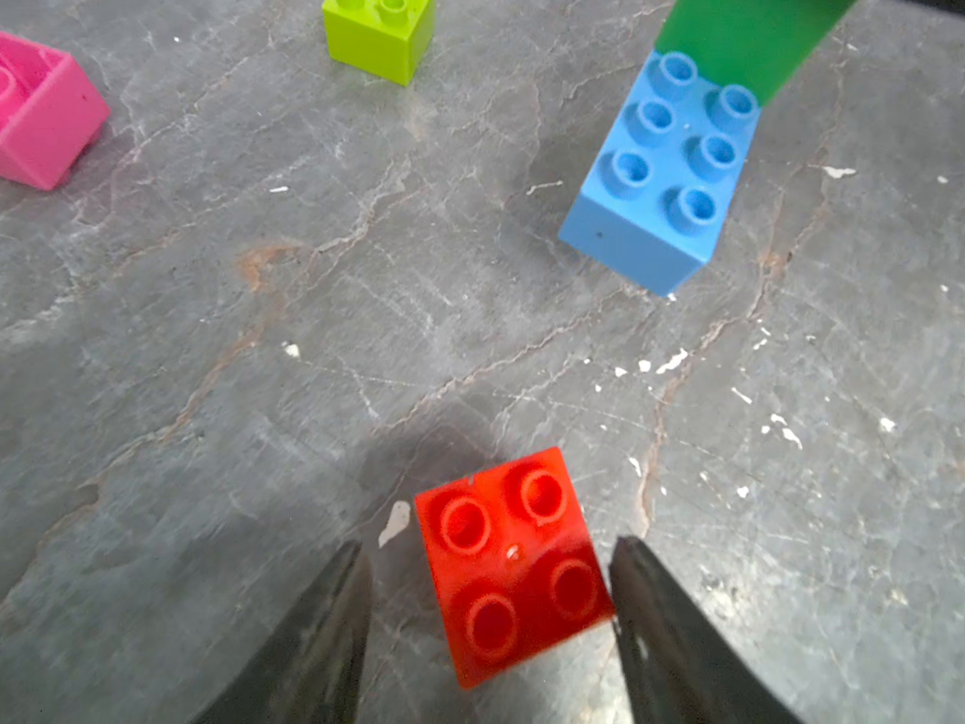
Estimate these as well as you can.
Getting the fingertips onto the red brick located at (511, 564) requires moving 0.004m to the right, 0.011m up and 0.006m back.
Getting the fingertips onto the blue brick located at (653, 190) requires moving 0.037m to the right, 0.065m up and 0.042m forward.
